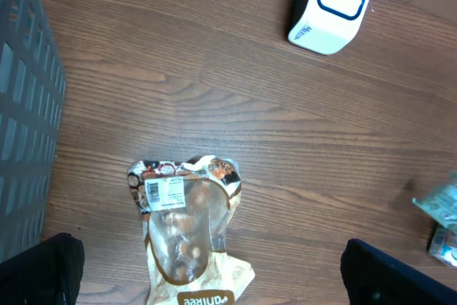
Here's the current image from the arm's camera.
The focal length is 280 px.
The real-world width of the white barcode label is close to 5 centimeters.
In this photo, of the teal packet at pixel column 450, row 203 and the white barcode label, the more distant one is the teal packet.
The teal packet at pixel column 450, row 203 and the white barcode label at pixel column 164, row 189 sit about 42 centimeters from each other.
